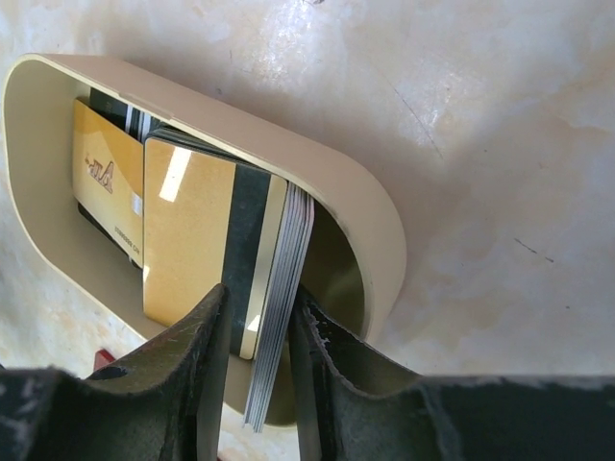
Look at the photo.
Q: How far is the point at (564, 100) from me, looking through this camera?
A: That's 0.116 m.
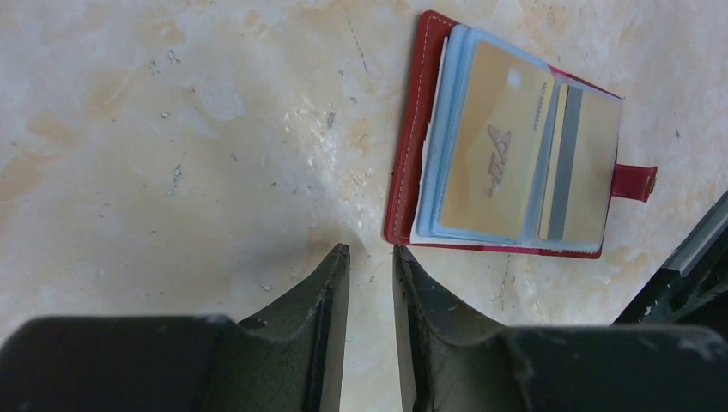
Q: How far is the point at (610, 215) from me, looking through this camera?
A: That's 0.247 m.
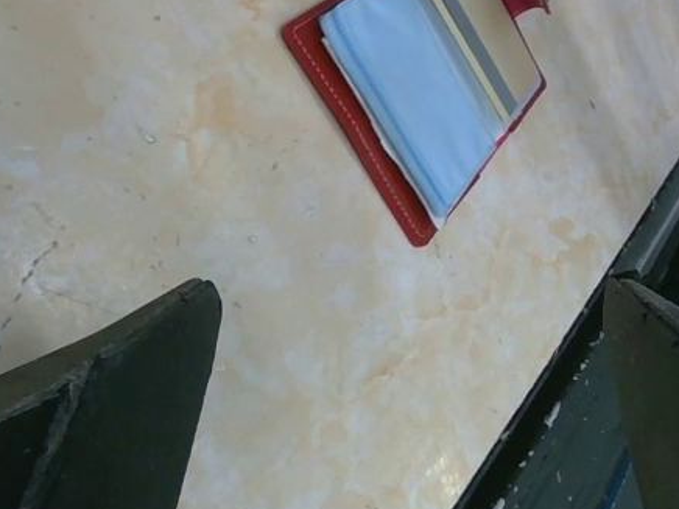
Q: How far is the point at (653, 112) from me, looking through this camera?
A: That's 0.491 m.
